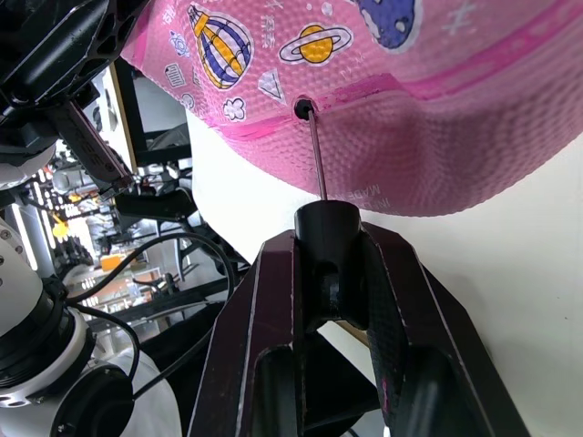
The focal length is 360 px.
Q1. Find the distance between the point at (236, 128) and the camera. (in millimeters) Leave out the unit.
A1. 126

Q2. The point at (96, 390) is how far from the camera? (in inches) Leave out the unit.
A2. 9.0

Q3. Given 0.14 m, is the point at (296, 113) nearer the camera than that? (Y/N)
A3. Y

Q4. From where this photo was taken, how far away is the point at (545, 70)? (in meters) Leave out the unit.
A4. 0.054

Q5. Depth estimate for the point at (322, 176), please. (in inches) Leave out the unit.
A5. 3.8

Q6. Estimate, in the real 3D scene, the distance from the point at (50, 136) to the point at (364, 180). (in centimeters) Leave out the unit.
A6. 10.6

